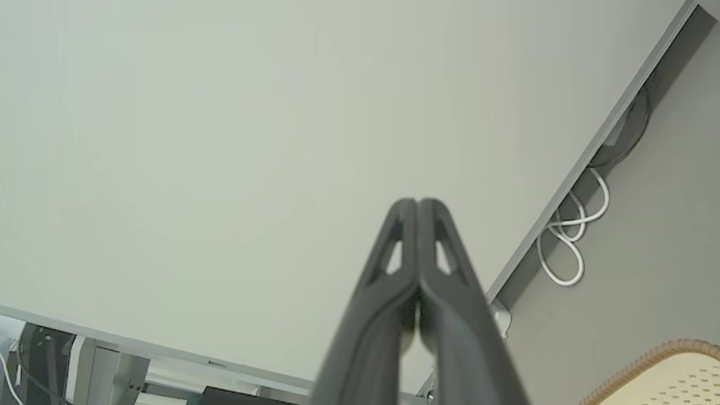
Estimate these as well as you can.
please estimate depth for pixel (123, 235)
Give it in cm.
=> That's 79.8cm.
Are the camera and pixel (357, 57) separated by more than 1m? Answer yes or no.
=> no
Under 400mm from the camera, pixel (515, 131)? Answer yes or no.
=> no
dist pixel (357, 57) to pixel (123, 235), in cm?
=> Approximately 47.5cm.
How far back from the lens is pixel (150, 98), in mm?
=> Around 677mm.
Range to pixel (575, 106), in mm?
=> 673mm, roughly.
